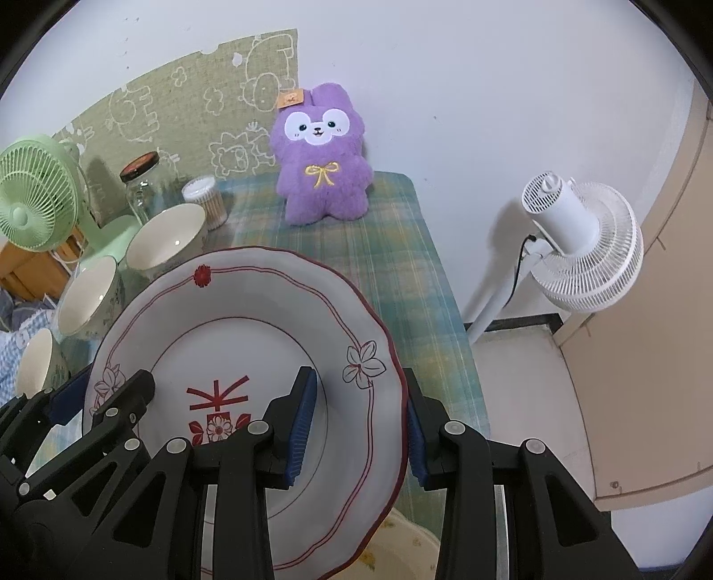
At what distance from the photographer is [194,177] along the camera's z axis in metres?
0.43

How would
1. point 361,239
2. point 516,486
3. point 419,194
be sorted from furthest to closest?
point 419,194 > point 361,239 > point 516,486

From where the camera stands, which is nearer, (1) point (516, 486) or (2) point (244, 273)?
(1) point (516, 486)

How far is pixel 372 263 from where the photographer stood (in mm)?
332

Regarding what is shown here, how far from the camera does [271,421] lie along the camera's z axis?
0.08 m

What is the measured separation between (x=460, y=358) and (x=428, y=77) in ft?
1.41

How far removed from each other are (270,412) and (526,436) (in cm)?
112.1

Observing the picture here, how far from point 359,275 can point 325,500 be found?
25.7 cm

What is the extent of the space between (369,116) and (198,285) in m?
0.41

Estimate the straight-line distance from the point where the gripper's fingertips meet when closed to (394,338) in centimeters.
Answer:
14.9

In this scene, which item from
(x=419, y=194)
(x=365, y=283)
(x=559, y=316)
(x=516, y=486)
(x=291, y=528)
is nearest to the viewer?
(x=516, y=486)

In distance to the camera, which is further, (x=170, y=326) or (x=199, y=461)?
(x=170, y=326)

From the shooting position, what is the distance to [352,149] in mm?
333

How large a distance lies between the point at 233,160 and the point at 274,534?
529 millimetres

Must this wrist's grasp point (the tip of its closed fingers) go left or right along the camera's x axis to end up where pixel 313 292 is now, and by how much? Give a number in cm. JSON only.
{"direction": "left", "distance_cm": 2.1}

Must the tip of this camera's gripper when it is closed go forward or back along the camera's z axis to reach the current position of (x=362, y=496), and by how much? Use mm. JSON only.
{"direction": "back", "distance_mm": 48}

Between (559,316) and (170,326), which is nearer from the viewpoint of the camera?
(170,326)

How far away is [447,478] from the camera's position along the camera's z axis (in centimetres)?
6.6

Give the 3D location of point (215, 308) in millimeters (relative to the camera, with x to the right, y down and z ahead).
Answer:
(-81, 2, 145)

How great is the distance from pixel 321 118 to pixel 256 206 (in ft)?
0.58

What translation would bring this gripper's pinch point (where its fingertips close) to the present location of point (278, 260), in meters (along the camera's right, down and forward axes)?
(-0.041, -0.060, 0.009)

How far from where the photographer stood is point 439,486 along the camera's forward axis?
6.7cm

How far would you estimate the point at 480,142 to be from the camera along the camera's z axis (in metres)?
0.42

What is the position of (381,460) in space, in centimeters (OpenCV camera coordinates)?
(0.9, 5.5, 8.6)

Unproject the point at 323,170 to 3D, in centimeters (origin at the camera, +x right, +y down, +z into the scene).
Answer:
(-4.0, -17.6, 32.8)

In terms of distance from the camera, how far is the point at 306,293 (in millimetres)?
131

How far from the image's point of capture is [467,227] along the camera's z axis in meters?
0.60
